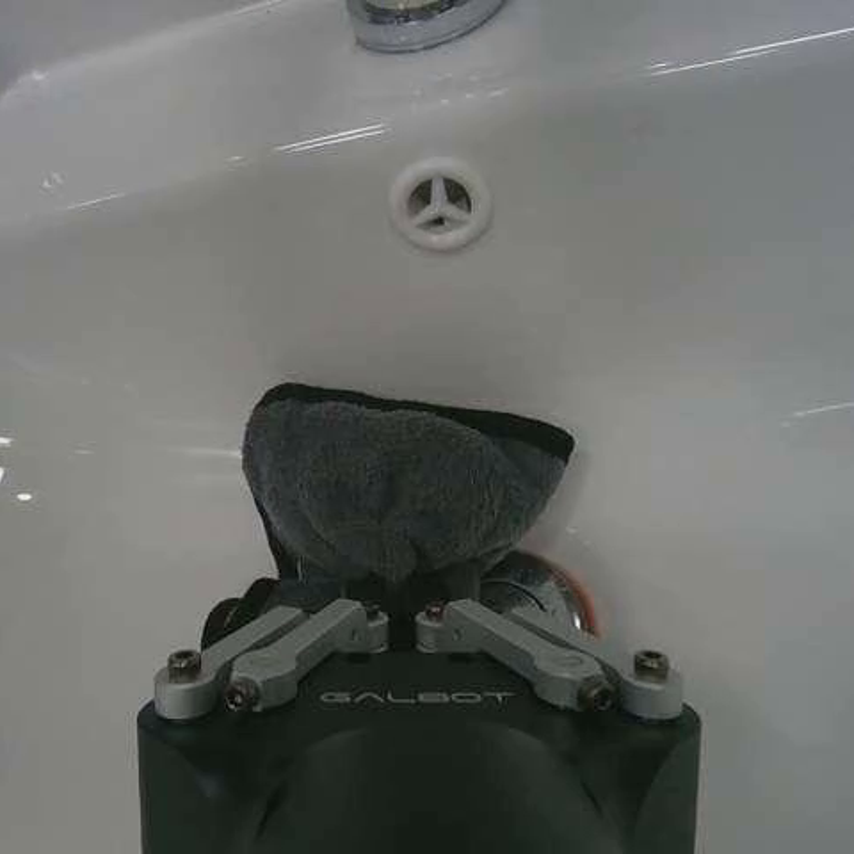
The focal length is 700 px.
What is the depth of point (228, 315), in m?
0.225
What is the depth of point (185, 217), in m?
0.206
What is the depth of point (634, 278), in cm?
20.3
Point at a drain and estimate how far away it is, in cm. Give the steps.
Position in the image: (440, 200)
Edges: (390, 204), (490, 204)
Size in pixels = 490 - 390 = 100 px
Real size ~ 2.8 cm
Depth = focal length * real size / size in pixels = 700 * 2.8 / 100 = 19.6 cm
